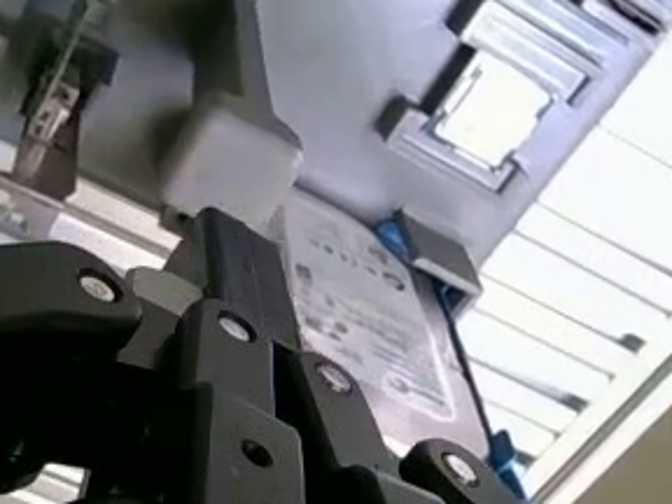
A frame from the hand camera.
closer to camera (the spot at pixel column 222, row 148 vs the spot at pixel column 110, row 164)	The spot at pixel column 222, row 148
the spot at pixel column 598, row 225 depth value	41.7 centimetres
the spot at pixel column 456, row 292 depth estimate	37.9 centimetres
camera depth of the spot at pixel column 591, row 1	33.7 centimetres
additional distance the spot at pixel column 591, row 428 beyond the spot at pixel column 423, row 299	11.1 centimetres
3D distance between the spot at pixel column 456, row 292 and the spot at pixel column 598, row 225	7.9 centimetres
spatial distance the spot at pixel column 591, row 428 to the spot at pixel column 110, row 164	26.9 centimetres
